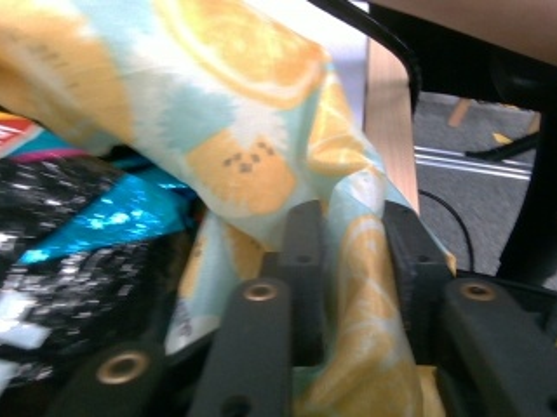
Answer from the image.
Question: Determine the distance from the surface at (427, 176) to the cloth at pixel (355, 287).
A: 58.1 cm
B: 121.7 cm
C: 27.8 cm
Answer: B: 121.7 cm

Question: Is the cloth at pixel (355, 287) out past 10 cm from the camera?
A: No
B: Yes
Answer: A: No

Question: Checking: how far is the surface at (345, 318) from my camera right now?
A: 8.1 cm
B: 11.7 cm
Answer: A: 8.1 cm

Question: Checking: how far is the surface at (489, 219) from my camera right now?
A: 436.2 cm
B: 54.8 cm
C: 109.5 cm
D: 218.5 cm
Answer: C: 109.5 cm

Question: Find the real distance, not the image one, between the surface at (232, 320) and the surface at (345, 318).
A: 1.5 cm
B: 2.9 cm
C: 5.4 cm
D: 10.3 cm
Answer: B: 2.9 cm

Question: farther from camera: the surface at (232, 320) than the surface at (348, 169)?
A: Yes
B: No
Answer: B: No

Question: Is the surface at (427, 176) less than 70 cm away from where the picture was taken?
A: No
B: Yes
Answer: A: No

